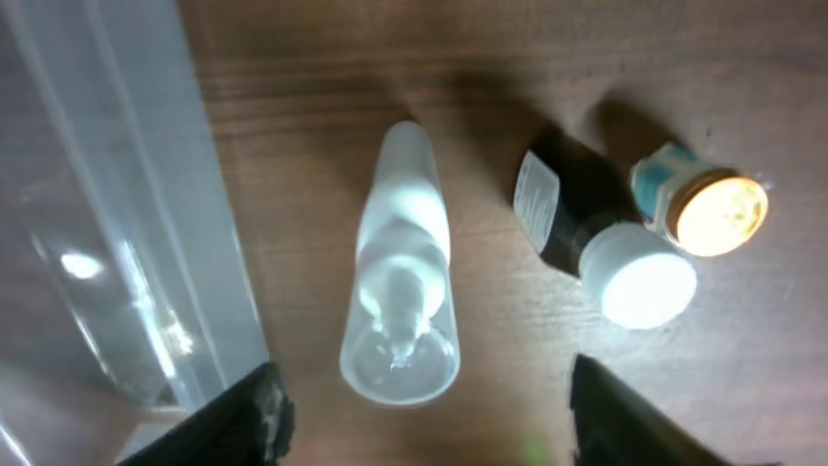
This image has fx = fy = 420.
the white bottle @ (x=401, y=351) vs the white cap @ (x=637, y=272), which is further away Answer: white cap
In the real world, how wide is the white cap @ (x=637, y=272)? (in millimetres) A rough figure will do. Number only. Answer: 35
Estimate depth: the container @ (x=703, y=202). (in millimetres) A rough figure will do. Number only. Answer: 184
